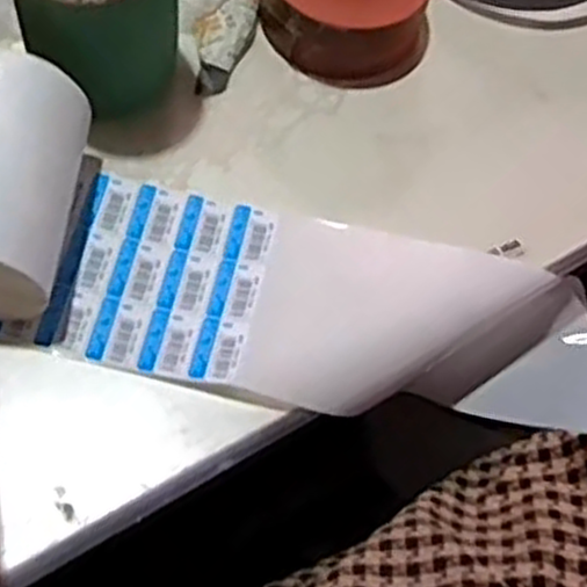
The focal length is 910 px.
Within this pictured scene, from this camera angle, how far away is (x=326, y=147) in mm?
529

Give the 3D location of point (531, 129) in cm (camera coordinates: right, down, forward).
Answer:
(14.3, -9.9, 55.6)

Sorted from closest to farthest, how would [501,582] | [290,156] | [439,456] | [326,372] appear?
1. [501,582]
2. [326,372]
3. [290,156]
4. [439,456]

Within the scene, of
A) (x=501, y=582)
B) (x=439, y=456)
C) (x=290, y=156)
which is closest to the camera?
(x=501, y=582)

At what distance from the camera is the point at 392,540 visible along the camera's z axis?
42.8 centimetres

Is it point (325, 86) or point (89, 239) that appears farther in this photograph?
point (325, 86)

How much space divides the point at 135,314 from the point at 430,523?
0.178 meters

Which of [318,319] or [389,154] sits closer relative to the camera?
[318,319]

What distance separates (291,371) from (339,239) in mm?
80

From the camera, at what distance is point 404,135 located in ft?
1.778

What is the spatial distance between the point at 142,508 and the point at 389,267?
0.586 ft

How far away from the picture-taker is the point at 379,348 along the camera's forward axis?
47.1 cm

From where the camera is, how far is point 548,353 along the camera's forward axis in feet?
1.836

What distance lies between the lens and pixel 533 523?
43.9 centimetres

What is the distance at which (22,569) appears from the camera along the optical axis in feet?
1.316

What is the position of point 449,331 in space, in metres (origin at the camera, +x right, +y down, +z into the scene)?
(0.081, 0.020, 0.481)

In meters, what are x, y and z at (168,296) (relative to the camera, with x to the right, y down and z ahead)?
(-0.065, 0.001, 0.471)

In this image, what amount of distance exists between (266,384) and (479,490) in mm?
128

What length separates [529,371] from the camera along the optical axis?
55.6 cm

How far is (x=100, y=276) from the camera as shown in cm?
47.1

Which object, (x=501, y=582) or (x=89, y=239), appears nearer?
(x=501, y=582)

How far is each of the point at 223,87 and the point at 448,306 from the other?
0.185 m

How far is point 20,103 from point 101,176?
80 mm
